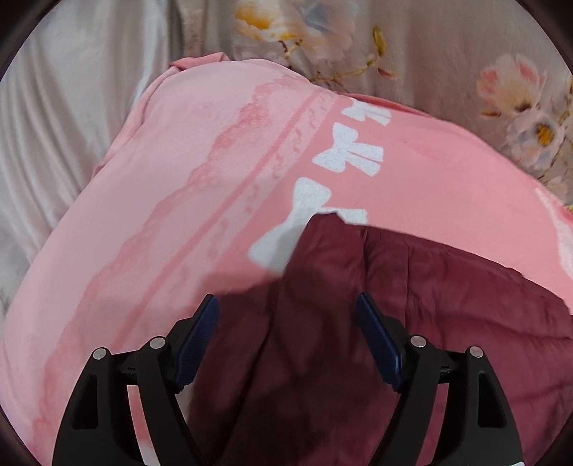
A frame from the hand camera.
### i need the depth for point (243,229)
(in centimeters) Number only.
20.1

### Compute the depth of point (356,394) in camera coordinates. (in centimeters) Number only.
9.3

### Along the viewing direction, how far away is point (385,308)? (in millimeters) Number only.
125

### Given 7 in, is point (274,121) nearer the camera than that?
no

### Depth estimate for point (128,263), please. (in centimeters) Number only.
17.7

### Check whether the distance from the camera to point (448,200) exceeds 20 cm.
yes

